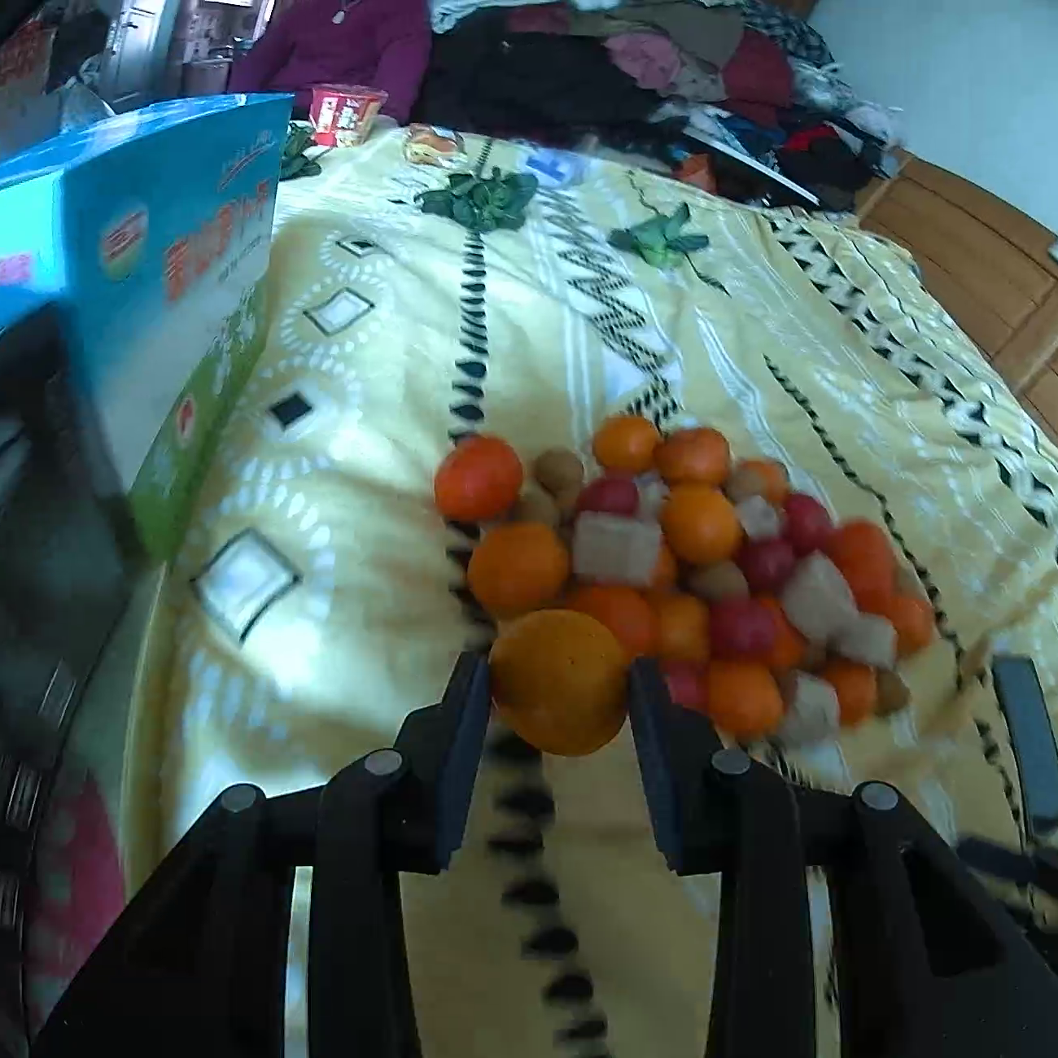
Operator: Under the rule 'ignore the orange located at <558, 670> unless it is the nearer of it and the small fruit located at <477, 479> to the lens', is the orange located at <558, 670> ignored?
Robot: No.
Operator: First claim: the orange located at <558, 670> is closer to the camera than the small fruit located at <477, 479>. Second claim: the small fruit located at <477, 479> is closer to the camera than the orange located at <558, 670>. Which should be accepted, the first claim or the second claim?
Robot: The first claim.
